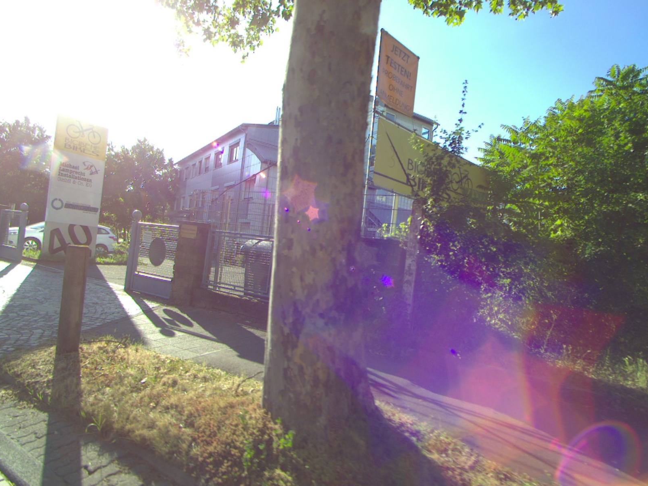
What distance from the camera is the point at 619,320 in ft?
30.1

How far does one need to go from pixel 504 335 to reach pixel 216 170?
34.6 m

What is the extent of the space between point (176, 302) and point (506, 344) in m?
6.13

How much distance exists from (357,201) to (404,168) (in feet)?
12.0

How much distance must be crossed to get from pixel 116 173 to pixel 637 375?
52465 mm

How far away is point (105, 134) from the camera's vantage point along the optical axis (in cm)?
1579

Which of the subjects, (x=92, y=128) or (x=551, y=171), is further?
(x=92, y=128)

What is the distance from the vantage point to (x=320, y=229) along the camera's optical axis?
2386 millimetres

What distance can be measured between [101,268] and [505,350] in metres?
12.5

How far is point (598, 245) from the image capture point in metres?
8.05

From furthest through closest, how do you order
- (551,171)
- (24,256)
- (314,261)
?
(24,256) > (551,171) > (314,261)

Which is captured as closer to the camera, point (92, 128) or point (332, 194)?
point (332, 194)

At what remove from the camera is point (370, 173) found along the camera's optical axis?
2447mm

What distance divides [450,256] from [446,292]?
1.54ft

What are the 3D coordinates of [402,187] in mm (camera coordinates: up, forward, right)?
(898, 6756, 1334)

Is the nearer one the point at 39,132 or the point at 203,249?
the point at 203,249

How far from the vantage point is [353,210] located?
2.44 m

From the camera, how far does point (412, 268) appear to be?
213 inches

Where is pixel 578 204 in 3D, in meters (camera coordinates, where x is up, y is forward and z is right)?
(0.75, 8.00, 5.15)

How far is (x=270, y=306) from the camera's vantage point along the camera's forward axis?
6.68 metres

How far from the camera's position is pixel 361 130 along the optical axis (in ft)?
7.96

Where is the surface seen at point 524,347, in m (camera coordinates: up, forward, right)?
(-1.71, 6.70, 3.41)

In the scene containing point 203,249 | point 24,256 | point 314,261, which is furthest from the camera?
point 24,256
